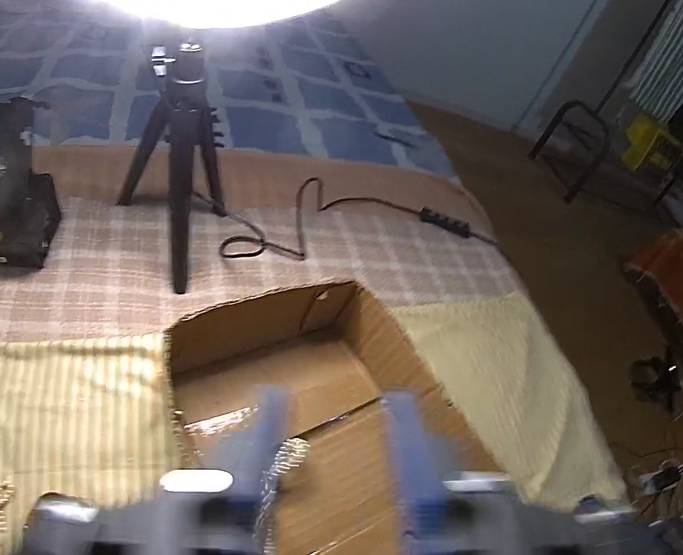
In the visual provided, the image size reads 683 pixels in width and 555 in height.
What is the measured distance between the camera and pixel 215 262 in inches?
15.65

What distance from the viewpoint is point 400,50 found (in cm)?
162.7

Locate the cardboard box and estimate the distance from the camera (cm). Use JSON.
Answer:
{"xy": [408, 347], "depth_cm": 32.4}

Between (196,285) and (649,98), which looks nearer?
(196,285)

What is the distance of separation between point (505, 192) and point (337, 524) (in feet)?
4.944

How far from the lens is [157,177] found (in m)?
0.444

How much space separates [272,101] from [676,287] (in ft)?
5.019

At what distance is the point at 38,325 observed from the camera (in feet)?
0.935

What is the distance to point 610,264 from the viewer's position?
4.985 ft

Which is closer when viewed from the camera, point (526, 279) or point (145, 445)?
point (145, 445)

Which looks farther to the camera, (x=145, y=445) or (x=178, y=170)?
(x=178, y=170)

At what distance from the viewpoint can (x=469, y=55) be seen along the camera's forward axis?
5.558 ft

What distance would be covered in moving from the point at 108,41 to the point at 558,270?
139.8cm

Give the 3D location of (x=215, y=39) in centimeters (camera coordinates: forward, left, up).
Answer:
(80.6, 26.5, 50.6)

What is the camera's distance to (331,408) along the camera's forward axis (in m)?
0.327

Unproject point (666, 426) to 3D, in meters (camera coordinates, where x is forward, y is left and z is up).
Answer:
(0.994, -0.981, -0.440)

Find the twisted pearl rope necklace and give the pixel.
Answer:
[290, 453]

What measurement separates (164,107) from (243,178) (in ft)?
0.615

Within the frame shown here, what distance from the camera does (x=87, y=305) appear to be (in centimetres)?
31.4
